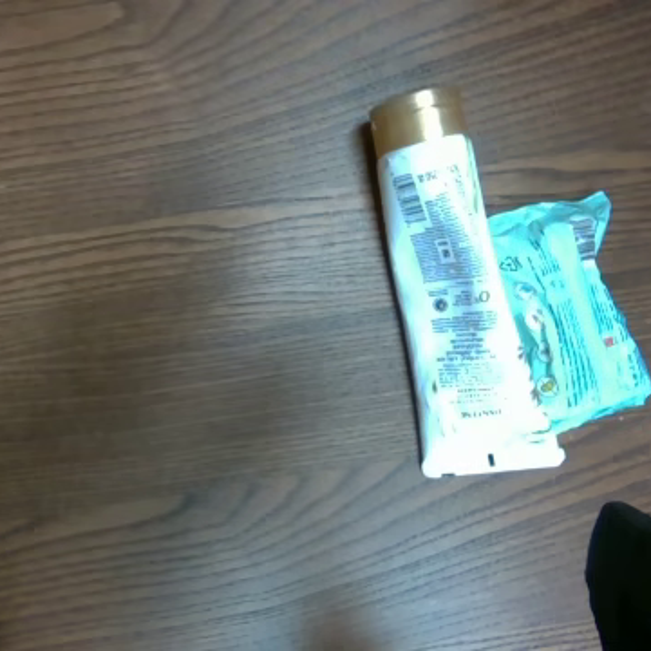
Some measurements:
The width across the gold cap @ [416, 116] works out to 24 mm.
